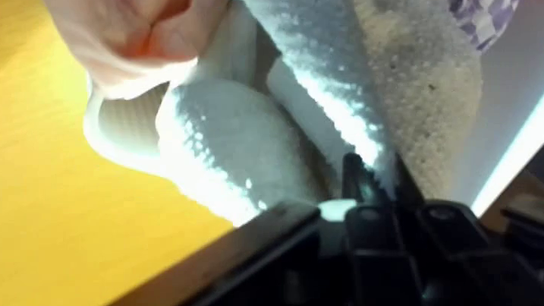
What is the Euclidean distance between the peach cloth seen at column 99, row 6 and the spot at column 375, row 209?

14.6cm

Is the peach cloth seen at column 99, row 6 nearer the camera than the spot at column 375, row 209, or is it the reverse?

the spot at column 375, row 209

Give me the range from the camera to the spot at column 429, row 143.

15.7cm

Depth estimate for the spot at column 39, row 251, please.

49.1cm

